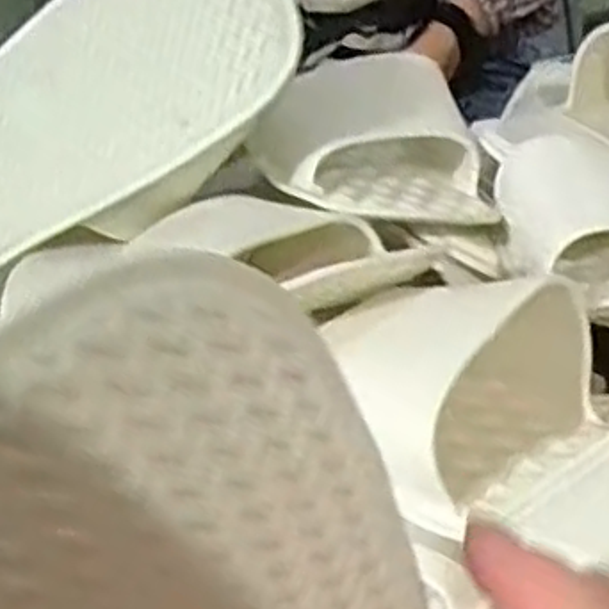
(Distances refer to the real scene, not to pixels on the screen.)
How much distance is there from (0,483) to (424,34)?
84.7 cm

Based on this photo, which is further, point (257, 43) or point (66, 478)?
point (257, 43)

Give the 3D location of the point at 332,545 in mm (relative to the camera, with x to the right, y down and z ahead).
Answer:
(6, 48, 222)

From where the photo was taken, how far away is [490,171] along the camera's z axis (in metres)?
0.55

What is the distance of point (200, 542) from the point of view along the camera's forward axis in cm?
19.3

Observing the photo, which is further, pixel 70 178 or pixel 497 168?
pixel 70 178

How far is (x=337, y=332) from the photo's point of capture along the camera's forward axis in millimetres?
452

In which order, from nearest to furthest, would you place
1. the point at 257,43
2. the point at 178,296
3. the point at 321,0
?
the point at 178,296, the point at 257,43, the point at 321,0

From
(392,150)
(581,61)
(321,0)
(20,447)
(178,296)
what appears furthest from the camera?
(321,0)

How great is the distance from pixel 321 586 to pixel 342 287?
0.24m

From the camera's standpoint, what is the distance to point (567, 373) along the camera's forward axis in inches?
17.24

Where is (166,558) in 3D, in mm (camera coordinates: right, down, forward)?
(-23, 43, 187)

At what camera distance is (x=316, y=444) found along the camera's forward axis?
0.706 ft

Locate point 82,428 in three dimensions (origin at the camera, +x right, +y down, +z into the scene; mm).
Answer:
(-34, 19, 174)

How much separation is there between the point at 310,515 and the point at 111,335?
0.200 ft

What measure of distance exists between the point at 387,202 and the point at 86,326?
0.35 m

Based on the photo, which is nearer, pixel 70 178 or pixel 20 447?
pixel 20 447

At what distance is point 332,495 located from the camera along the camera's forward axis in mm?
220

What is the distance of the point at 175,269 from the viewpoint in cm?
18.9

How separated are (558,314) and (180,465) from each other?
10.88 inches

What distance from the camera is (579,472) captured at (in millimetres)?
402

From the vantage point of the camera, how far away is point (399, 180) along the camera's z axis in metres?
0.55

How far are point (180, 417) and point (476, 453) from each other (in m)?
0.24
